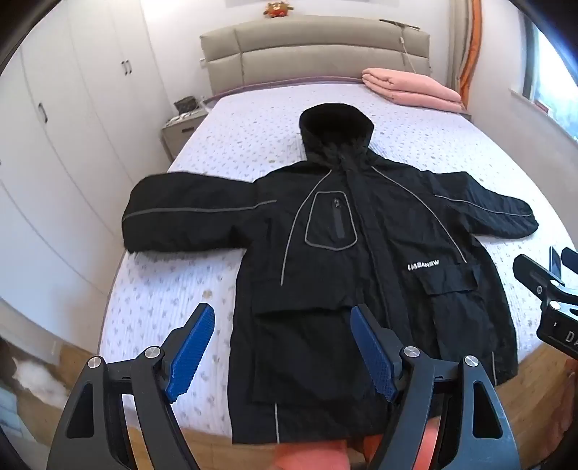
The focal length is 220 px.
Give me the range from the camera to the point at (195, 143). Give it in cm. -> 88.1 cm
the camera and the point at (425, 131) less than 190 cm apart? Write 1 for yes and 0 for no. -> 1
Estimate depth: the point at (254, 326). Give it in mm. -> 342 mm
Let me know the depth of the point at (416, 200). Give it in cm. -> 47.5 cm
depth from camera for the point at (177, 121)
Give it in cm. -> 155.8 cm
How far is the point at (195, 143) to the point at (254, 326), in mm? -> 886 mm
